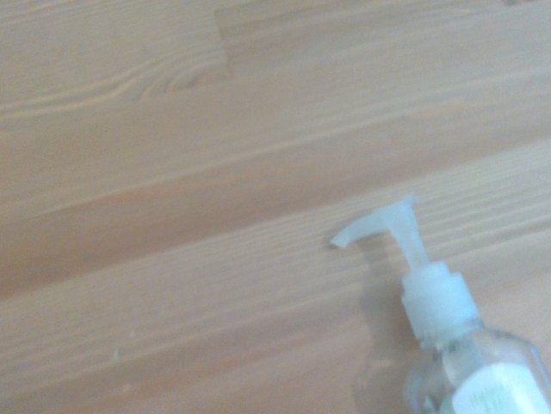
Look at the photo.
What's the distance to the sanitizer at (448, 337) from the camera position? Depth: 21.7 cm.
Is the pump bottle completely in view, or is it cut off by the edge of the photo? Cut off by the edge
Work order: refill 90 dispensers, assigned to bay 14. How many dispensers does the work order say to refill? The work order says to refill 90 dispensers.
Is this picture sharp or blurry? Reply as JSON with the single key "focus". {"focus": "blurry"}
How far from point (82, 398) is point (198, 68)? approx 18.0 cm
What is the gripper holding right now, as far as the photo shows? Nothing visible; no gripper in view
Between point (254, 116) and the sanitizer at (448, 337), what's the distance? It comes to 15.0 cm.
